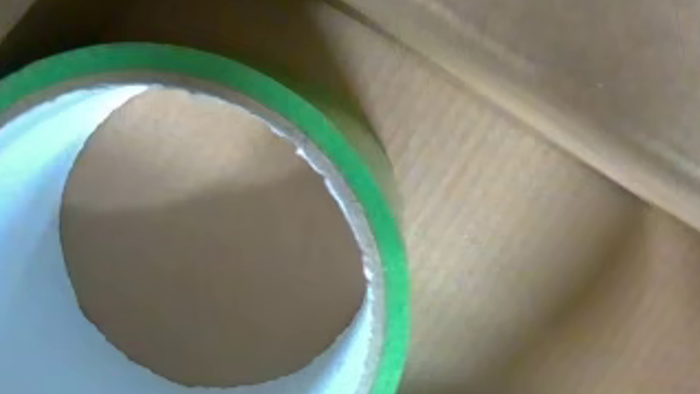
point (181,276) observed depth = 17.8 cm
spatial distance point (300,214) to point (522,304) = 5.9 cm
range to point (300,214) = 17.3 cm
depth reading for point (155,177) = 17.3 cm
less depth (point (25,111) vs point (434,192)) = Point (25,111)
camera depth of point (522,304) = 17.5 cm
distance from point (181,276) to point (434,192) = 6.5 cm
